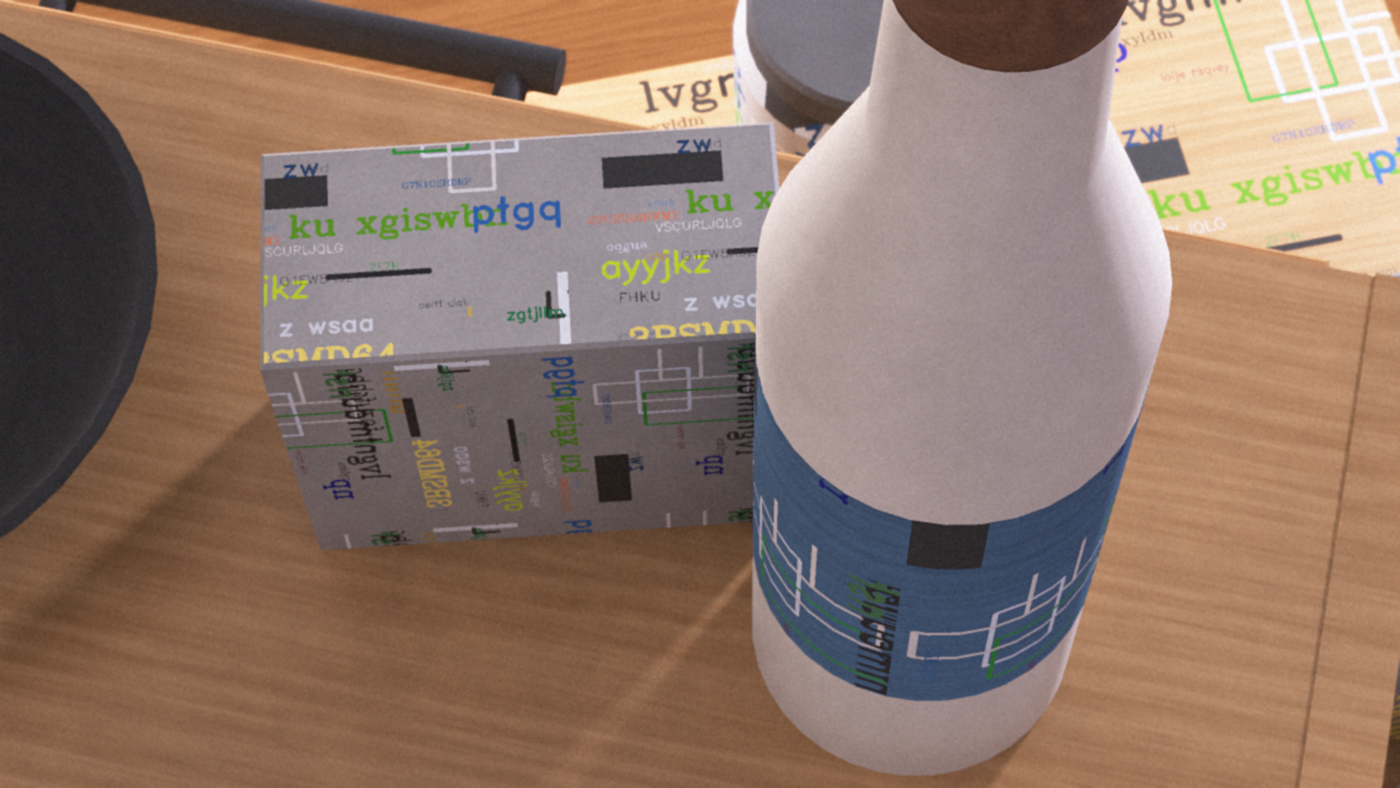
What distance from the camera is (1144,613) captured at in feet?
1.746

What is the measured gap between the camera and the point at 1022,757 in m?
0.520

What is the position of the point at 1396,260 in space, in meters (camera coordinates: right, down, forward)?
(0.245, -0.047, 0.991)

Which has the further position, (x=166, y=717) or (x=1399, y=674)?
(x=1399, y=674)

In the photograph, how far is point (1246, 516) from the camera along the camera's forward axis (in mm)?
541

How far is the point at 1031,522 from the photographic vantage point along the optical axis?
1.377 feet

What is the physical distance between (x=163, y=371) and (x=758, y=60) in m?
0.355

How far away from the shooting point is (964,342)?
14.94 inches

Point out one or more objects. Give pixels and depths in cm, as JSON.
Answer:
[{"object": "box", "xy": [516, 332], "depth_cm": 47.2}]

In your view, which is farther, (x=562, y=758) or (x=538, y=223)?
(x=562, y=758)

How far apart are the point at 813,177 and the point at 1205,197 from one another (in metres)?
0.635

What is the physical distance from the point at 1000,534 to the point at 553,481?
4.78 inches

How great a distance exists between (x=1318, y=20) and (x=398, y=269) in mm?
634

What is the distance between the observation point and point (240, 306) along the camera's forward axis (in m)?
0.564

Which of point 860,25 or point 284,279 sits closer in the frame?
point 284,279

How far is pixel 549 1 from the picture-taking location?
2.137 meters

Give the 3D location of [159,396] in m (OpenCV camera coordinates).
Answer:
(-0.106, 0.000, 0.555)

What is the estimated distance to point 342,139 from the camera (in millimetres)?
581
